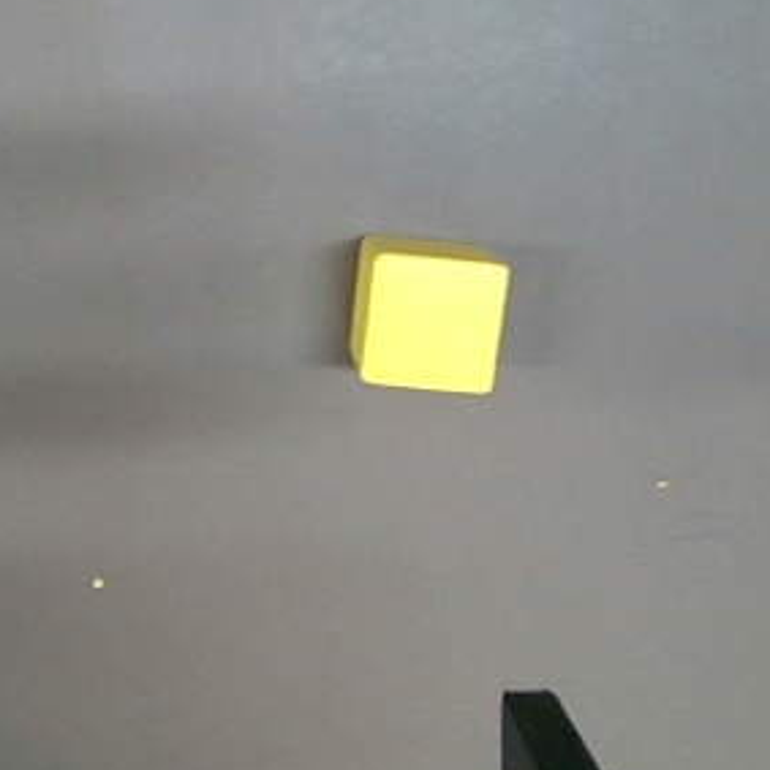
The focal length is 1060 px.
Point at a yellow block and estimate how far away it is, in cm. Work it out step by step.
Position in the image: (428, 300)
Edges: (354, 307), (503, 322)
Apparent size = √((503 − 354)² + (322 − 307)²) = 150 px
True size ≈ 5.4 cm
Distance from the camera = focal length × true size ÷ apparent size = 1060 × 5.4 ÷ 150 = 38.2 cm
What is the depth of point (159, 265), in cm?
42.5
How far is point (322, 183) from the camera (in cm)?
41.8
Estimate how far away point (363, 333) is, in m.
0.395
